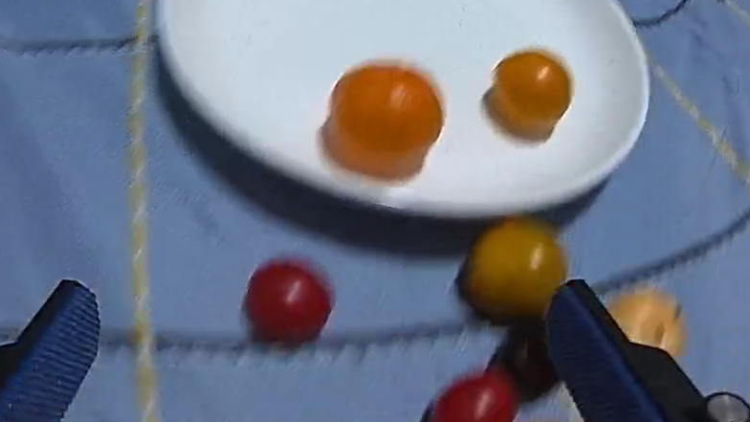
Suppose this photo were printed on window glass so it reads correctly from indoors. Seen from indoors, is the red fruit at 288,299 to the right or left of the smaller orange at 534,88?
Left
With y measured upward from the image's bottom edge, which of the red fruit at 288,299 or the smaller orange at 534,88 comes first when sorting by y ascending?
The red fruit
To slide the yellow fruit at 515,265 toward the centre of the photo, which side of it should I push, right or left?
Right
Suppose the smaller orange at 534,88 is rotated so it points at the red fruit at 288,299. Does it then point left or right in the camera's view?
Left
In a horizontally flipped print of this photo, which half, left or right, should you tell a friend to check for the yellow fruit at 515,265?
Left
